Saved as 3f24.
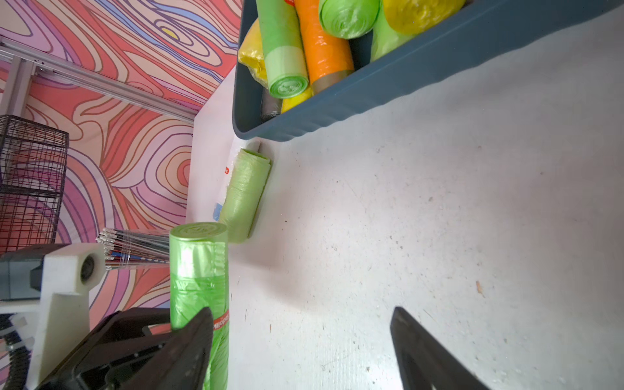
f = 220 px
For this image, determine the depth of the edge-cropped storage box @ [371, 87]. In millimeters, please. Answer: 160 millimetres, roughly.
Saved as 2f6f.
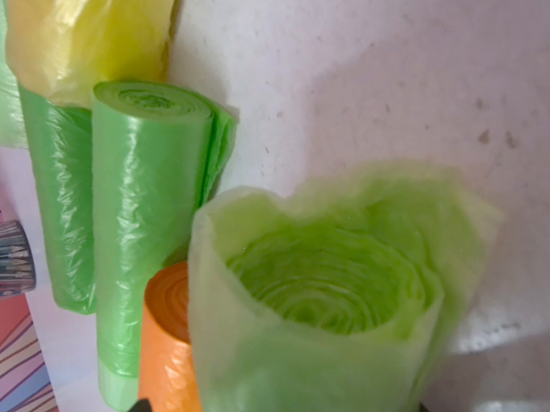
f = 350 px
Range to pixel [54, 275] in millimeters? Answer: Depth: 192 millimetres.
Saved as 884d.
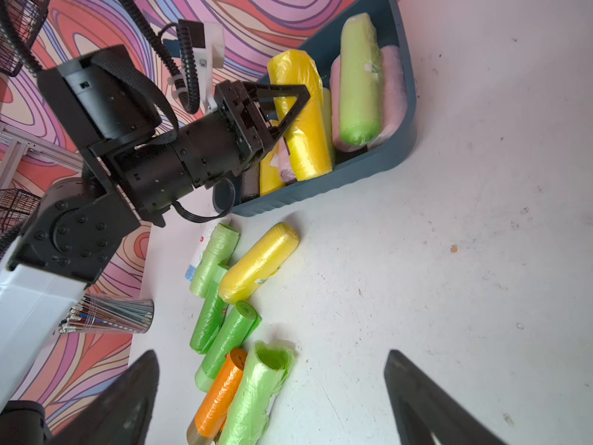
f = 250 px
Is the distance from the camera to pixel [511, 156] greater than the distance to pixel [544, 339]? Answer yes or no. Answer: Yes.
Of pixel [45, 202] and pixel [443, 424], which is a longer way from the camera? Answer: Pixel [45, 202], by depth.
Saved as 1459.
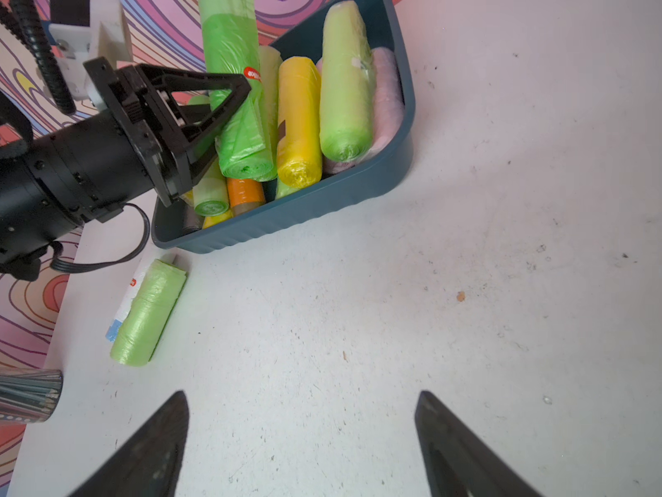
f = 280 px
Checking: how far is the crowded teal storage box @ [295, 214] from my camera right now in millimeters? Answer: The depth is 297 millimetres.
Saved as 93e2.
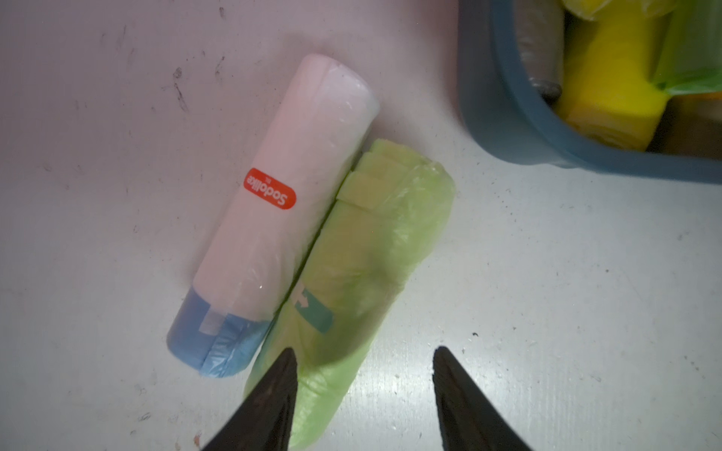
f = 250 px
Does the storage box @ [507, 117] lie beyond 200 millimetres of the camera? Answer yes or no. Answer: No.
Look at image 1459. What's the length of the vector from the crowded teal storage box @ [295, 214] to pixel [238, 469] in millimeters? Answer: My estimate is 247 millimetres.
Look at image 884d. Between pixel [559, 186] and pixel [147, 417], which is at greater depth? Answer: It's pixel [559, 186].
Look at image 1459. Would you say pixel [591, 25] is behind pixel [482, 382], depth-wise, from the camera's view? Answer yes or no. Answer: Yes.
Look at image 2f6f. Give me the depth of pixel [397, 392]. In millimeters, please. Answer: The camera is 67 millimetres from pixel [397, 392].
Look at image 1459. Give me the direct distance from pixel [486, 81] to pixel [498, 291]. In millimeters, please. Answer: Just about 198 millimetres.
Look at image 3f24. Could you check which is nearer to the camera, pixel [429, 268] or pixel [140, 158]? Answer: That's pixel [429, 268].
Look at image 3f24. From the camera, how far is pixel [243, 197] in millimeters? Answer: Maybe 325 millimetres.
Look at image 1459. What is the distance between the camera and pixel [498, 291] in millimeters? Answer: That's 229 millimetres.
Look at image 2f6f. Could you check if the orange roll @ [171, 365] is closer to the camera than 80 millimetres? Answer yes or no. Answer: No.
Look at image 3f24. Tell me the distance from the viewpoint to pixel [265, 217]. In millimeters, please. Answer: It's roughly 340 millimetres from the lens.
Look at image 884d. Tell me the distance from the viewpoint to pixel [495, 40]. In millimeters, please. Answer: Pixel [495, 40] sits about 315 millimetres away.
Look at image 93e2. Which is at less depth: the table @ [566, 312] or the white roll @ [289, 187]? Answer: The white roll is the nearer one.
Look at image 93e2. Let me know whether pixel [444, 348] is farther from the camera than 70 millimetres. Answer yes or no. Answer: Yes.
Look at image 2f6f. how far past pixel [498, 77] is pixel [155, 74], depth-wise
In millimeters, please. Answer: It's 73 millimetres farther away.
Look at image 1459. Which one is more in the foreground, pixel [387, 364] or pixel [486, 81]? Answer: I'd say pixel [387, 364].
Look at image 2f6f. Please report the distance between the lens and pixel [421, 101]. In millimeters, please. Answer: 85 millimetres or so.
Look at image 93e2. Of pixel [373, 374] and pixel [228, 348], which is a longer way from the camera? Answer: Pixel [373, 374] lies farther out.
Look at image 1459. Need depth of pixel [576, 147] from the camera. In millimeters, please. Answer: The camera is 241 millimetres from pixel [576, 147].
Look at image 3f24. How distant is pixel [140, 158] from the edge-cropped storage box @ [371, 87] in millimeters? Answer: approx 723 millimetres
